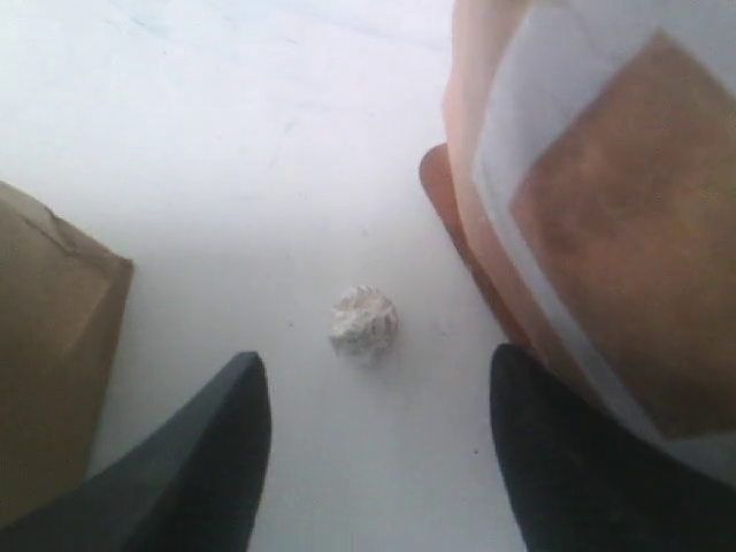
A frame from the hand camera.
[request] Need depth of the bag at (45, 345) from the camera. A rough figure will do.
[reply] 14 cm
[request] Need depth of the small crumpled white scrap at (363, 322) from the camera. A rough figure will do.
[reply] 15 cm
[request] Need depth of the spot at (50, 338) from the camera. A rough figure will do.
[reply] 14 cm
[request] Need depth of the spot at (414, 449) from the camera. A rough figure will do.
[reply] 14 cm
[request] Need depth of the spot at (276, 369) from the camera. A rough figure will do.
[reply] 15 cm
[request] Need depth of the spot at (159, 92) from the camera. A rough figure will do.
[reply] 18 cm
[request] Distance of the spot at (329, 183) from the lens? A rough figure will do.
[reply] 16 cm
